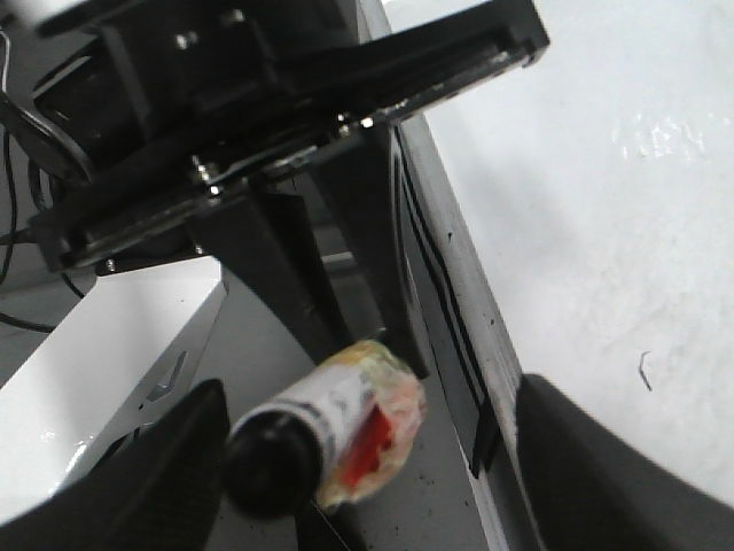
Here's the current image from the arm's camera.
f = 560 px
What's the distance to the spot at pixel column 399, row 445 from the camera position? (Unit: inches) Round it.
5 in
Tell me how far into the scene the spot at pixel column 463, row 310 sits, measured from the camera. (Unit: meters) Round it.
0.30 m
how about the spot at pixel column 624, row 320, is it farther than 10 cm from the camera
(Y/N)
Y
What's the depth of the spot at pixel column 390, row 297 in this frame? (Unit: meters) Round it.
0.17 m
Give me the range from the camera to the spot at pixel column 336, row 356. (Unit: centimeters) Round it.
15 cm
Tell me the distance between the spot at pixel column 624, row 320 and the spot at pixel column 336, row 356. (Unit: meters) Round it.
0.15 m
